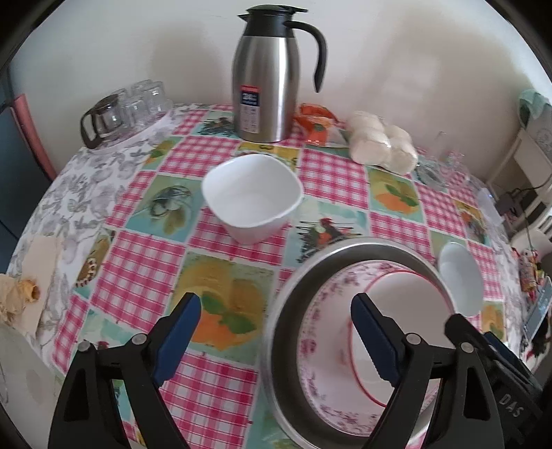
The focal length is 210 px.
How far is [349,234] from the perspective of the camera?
0.959 feet

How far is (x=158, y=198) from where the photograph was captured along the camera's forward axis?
303 mm

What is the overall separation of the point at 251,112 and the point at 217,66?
258 millimetres

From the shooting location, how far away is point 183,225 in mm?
279

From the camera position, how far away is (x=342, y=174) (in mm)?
358

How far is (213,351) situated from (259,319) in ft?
0.208

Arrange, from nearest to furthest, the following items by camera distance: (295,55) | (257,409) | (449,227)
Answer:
(257,409), (295,55), (449,227)

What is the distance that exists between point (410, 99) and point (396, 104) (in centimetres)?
4.7

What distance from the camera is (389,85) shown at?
1.330 feet

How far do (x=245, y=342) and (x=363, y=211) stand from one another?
25.4cm

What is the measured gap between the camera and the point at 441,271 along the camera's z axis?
0.234 metres

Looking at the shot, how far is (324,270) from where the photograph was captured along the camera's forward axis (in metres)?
0.192

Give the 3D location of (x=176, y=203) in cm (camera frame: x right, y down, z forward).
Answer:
(-15.2, -3.4, 30.0)

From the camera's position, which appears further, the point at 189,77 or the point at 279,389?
the point at 189,77

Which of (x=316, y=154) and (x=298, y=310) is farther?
(x=316, y=154)

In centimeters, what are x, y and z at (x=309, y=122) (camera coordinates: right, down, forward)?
(6.6, -20.3, 38.8)

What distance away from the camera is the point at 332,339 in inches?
6.92

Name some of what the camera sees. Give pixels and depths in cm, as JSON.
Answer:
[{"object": "orange packet", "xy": [315, 125], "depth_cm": 37.7}, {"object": "steel thermos jug", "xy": [265, 82], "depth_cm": 30.2}, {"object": "checked tablecloth", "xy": [331, 172], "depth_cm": 35.7}]
